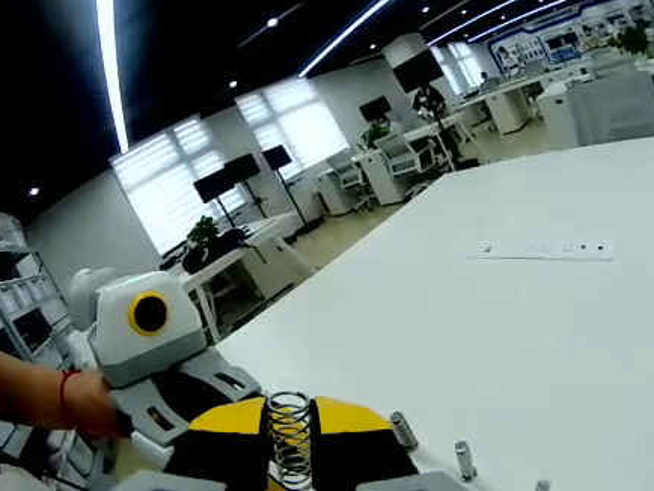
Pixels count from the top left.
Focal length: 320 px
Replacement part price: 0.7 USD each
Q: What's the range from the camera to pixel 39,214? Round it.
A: 3.2 meters
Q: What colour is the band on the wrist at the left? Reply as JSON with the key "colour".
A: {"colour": "red"}
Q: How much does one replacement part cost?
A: 0.7 USD
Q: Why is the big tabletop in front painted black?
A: It isn't black; it's white.
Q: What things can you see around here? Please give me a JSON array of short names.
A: ["coil spring", "gripper fingers", "table", "office chairs", "windows", "potted plants", "shelves", "ceiling lights", "arm"]
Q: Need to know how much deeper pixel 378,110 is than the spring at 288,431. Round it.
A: 5.8 meters
